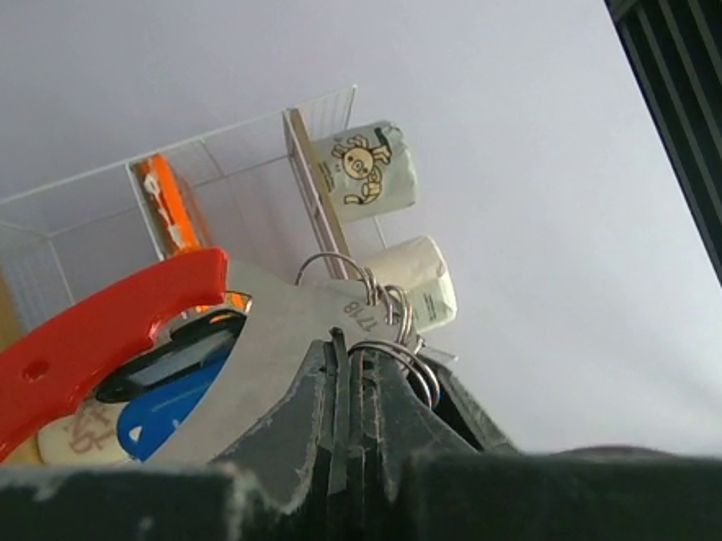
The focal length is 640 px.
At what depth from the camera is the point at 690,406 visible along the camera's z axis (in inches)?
35.30

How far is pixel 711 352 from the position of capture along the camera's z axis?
0.907 meters

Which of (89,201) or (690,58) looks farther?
(690,58)

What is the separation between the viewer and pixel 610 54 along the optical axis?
93.6 centimetres

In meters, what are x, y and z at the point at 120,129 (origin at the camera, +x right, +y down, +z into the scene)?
(-0.322, -0.188, 0.860)

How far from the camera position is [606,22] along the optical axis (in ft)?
3.087

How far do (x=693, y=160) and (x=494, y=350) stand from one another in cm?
290.3

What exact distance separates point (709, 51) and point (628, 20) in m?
0.594

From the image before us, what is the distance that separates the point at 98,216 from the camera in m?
0.823

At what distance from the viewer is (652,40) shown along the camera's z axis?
321.4cm

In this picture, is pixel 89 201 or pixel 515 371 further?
pixel 515 371

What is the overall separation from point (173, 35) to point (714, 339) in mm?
873

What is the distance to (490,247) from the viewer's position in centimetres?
89.0

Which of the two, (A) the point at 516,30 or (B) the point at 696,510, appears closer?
(B) the point at 696,510

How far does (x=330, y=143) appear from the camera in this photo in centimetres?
72.0

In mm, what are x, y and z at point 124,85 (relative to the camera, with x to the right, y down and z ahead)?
(-318, -249, 867)

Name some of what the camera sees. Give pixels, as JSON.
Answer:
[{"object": "red handsaw", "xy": [38, 365]}, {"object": "blue tag", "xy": [173, 407]}]

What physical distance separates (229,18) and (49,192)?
1.103ft
